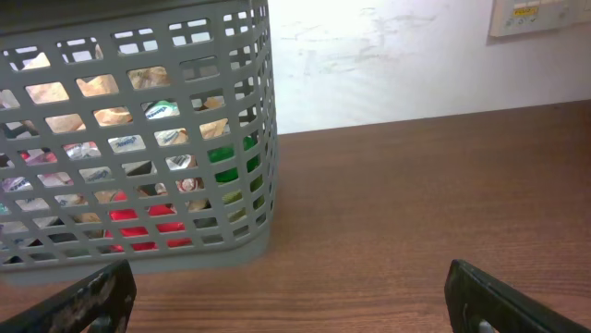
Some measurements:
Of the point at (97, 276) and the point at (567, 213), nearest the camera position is the point at (97, 276).
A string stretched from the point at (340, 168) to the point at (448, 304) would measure 39.5 centimeters.
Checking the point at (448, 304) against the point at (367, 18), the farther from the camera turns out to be the point at (367, 18).
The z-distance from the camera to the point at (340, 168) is 47.8 centimeters.
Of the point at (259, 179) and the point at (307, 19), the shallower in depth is the point at (259, 179).
